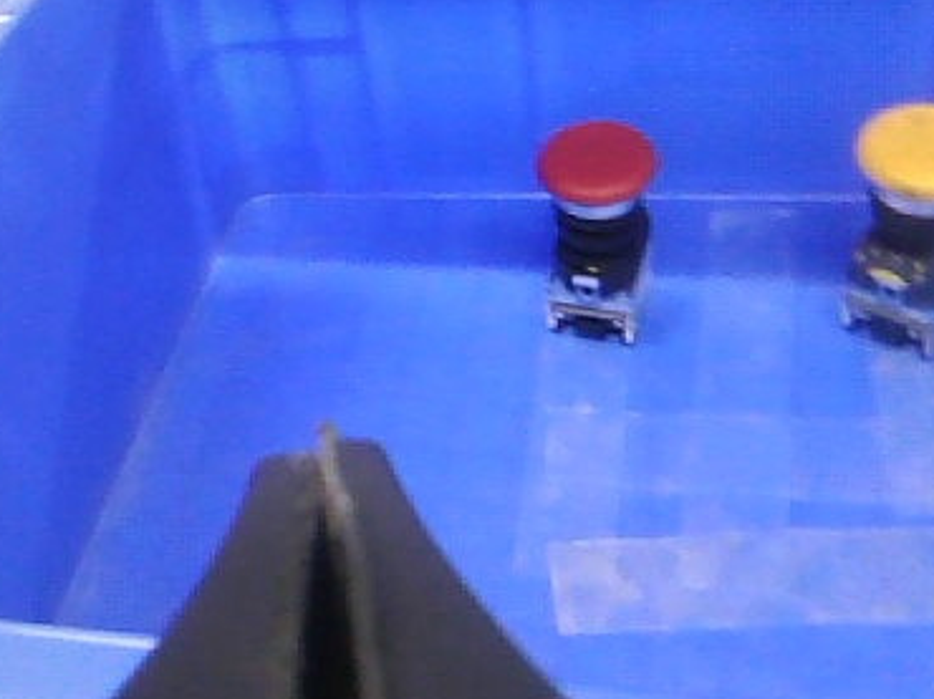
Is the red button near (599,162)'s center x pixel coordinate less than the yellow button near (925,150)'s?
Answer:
Yes
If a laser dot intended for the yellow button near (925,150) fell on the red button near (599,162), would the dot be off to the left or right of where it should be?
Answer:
Left
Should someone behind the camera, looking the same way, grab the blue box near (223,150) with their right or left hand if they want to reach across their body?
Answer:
Right
